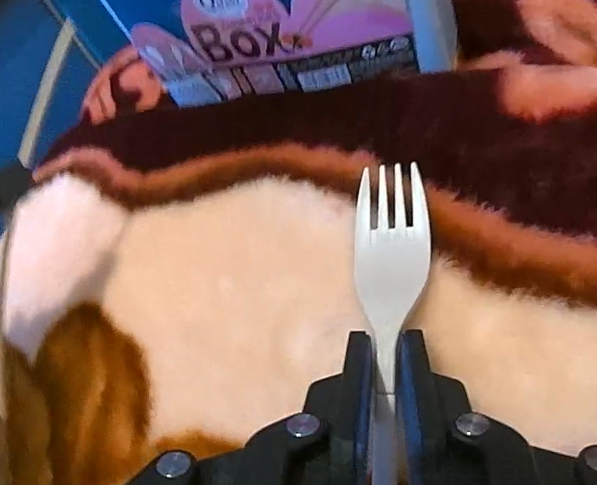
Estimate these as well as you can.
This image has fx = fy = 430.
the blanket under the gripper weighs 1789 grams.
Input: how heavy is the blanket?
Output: 1789 grams
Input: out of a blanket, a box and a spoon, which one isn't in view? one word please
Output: spoon
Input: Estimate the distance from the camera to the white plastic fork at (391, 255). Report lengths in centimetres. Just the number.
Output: 13.6
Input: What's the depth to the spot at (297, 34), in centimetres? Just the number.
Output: 18.1
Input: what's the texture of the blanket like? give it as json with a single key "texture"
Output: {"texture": "fuzzy"}
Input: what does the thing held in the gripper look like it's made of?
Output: it looks like it's made of white plastic.
